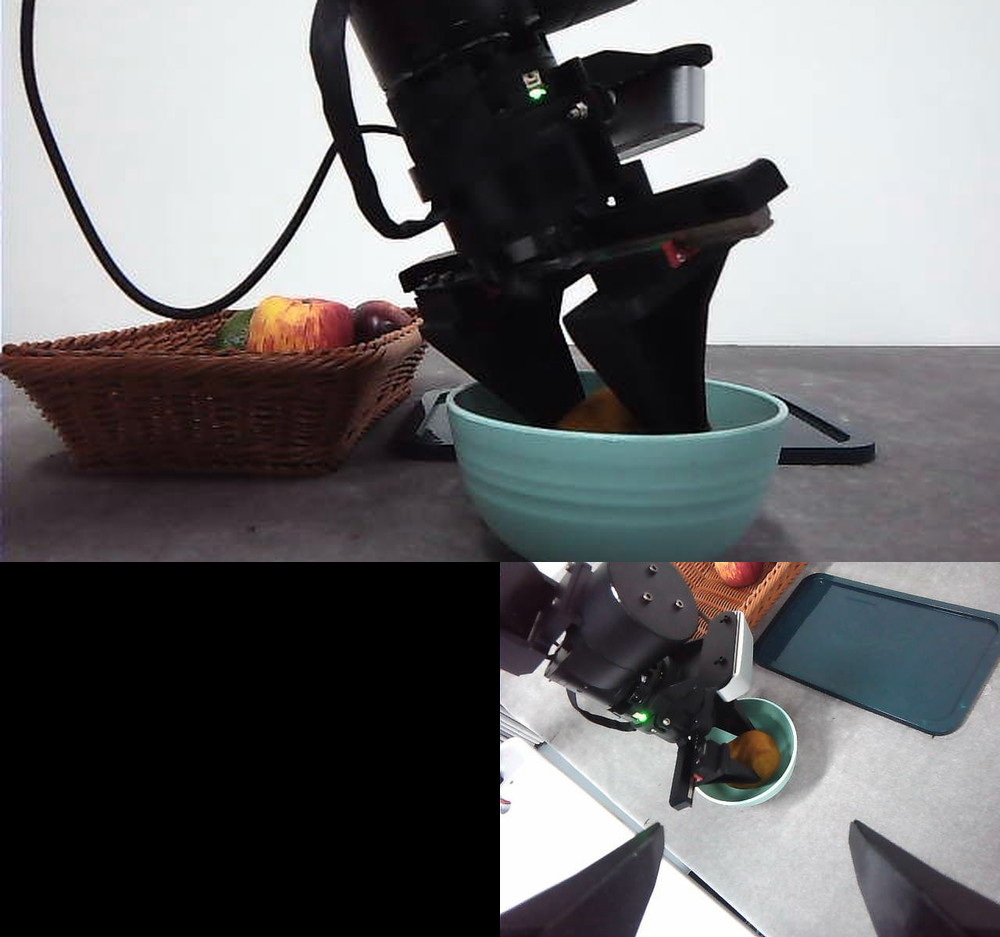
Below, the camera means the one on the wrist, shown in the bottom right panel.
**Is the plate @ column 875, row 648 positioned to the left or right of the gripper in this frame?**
right

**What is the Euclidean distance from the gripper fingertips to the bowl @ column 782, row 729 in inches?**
10.4 inches

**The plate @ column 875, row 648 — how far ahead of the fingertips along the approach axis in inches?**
13.0 inches

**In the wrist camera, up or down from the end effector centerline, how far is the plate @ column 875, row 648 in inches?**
1.2 inches up

